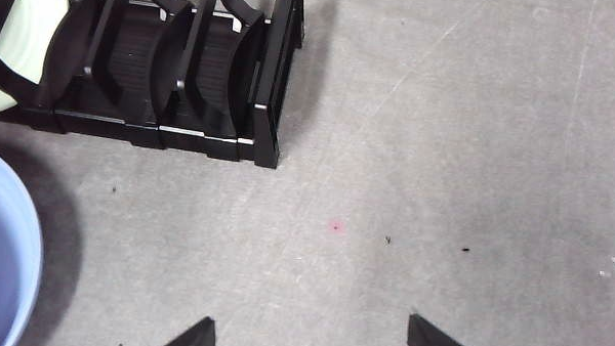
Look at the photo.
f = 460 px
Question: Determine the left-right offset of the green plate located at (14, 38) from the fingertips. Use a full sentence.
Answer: Centering the tool tip on the green plate located at (14, 38) calls for a sideways translation of 0.205 metres left.

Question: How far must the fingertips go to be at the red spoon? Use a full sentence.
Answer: I can't find the red spoon in this picture.

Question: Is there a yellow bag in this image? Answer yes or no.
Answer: No.

